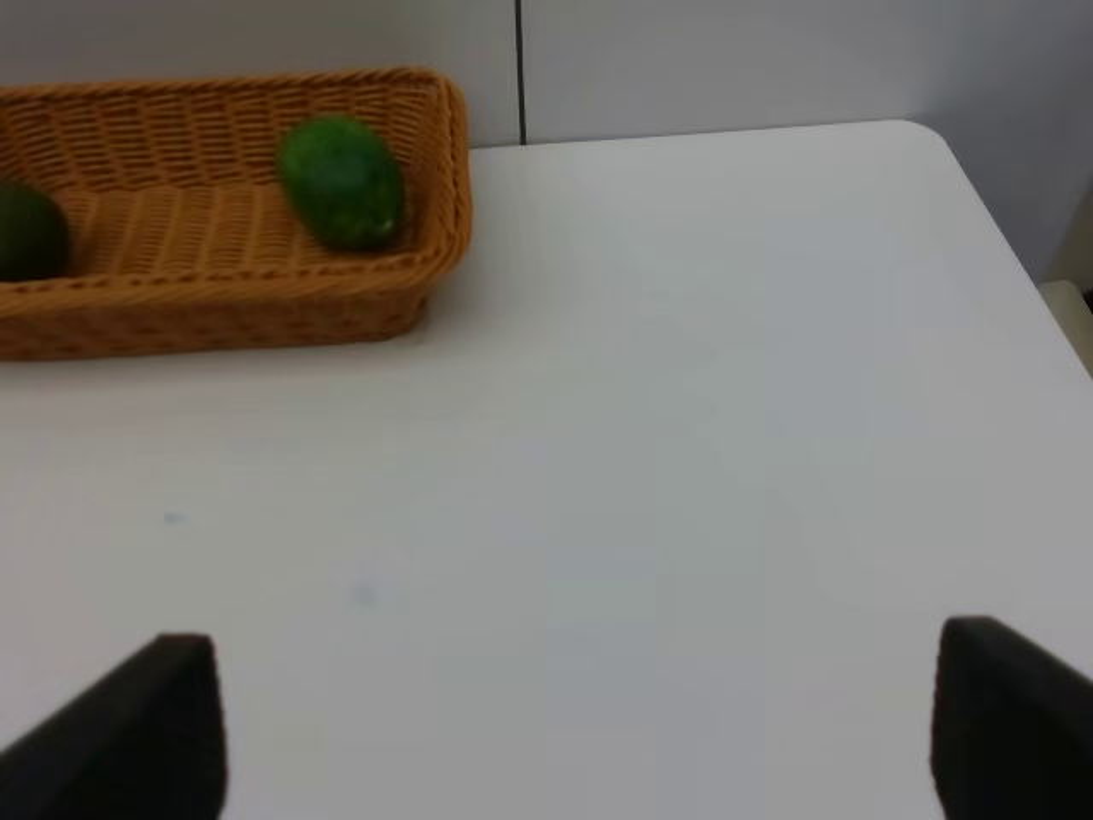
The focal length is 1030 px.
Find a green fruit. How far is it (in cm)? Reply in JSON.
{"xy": [339, 171], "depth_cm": 55.9}
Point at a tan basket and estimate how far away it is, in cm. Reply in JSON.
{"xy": [195, 257], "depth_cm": 58.8}
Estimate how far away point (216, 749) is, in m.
0.119
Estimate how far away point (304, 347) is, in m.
0.547
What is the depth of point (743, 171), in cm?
65.7
